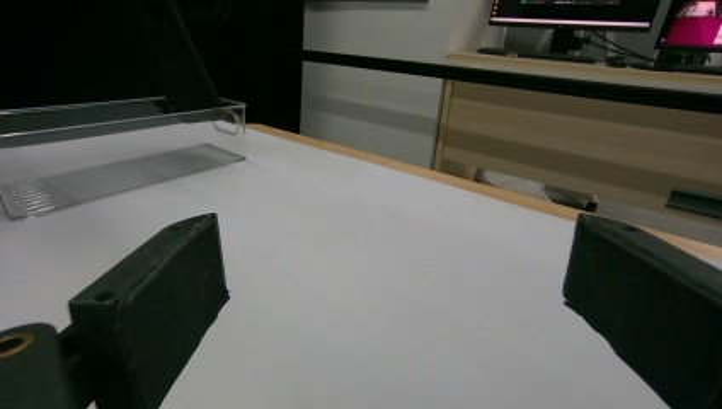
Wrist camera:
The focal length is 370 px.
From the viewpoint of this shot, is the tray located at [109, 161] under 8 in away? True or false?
False
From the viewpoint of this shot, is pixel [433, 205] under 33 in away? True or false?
True
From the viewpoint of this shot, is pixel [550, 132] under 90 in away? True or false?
True
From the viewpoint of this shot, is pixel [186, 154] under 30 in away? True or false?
True
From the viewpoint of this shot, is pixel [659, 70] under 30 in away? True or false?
False
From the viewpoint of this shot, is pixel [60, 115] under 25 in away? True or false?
True
